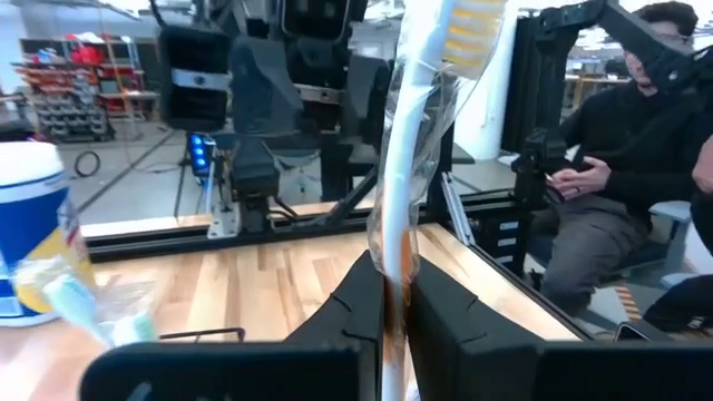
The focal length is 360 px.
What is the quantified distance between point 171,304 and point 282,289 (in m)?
0.151

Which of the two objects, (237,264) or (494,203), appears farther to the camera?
(494,203)

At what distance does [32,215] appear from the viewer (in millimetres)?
412

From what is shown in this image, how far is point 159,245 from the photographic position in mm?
612

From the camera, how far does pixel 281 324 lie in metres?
0.460

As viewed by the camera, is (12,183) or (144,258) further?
(144,258)

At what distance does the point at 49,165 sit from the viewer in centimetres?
42.2

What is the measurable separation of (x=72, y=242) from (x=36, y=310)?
0.290ft

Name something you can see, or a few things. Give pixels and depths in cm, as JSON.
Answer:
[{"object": "wrapped toothbrush", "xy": [403, 167], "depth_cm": 8.6}]

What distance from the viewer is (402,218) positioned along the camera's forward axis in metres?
0.087

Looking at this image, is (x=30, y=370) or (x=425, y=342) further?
(x=30, y=370)

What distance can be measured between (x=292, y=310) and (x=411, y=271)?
431 mm

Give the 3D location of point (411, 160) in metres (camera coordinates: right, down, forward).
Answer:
(0.012, -0.010, 0.087)

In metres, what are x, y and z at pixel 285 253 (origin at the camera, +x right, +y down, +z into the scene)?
(-0.130, 0.088, 0.635)

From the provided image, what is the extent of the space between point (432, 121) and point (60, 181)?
0.520 meters

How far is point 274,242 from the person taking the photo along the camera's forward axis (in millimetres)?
671

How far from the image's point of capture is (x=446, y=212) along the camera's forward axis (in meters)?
0.738

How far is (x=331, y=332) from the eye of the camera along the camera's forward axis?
0.198 ft
